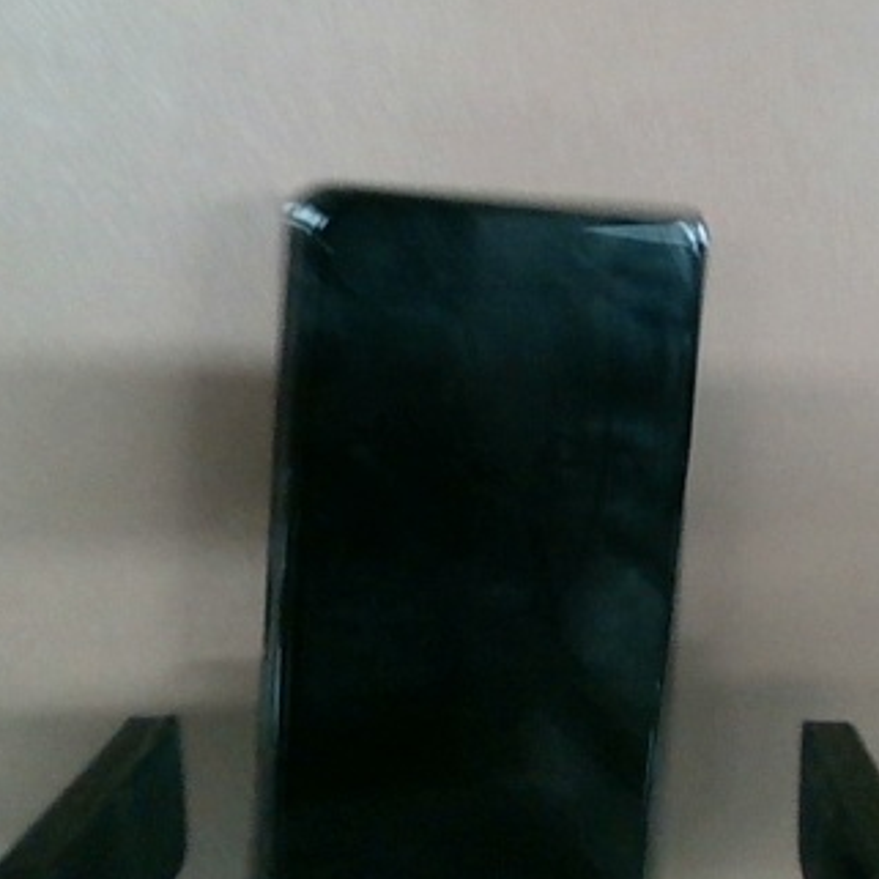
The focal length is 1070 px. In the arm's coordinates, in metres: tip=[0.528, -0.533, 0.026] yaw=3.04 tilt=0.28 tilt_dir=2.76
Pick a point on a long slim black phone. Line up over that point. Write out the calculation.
Long slim black phone: at (486, 554)
Where the gripper would land: (492, 747)
Offset right in the picture ≈ -0.002 m
Offset up in the picture ≈ 0.036 m
Picture right, in the arm's axes = (cos(yaw), sin(yaw)) = (cos(3.04), sin(3.04)) = (-0.995, 0.101)
Picture up, in the arm's axes = (-sin(yaw), cos(yaw)) = (-0.101, -0.995)
Move = offset right × picture right + offset up × picture up = -0.002 × (-0.995, 0.101) + 0.036 × (-0.101, -0.995) = (-0.002, -0.036) m
Target = tip + move = (0.528, -0.533) + (-0.002, -0.036) = (0.526, -0.569) m
Length of the move = √((-0.002)² + (-0.036)²) = 0.036 m
Already lined up (within 0.02 m)? 0.036 ≥ 0.02, so no
